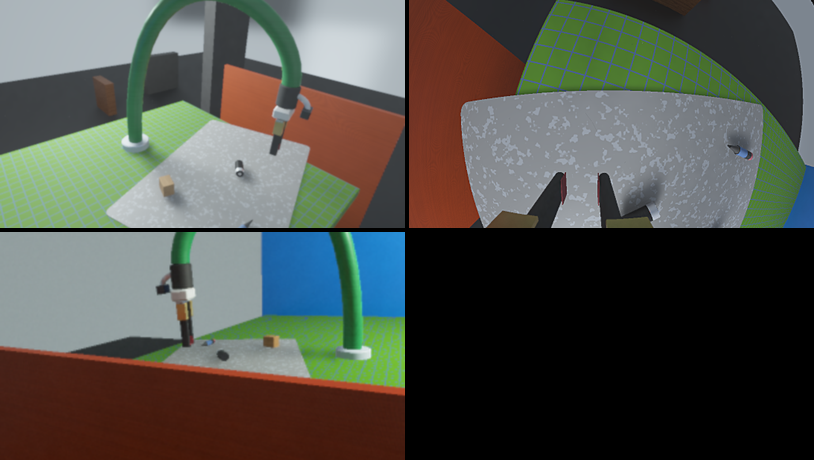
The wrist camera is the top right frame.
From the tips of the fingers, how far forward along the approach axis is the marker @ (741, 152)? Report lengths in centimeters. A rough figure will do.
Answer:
5 cm
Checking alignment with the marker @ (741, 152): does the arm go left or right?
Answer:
right
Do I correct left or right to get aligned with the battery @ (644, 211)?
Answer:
right
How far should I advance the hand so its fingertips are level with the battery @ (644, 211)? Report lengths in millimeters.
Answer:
43 mm
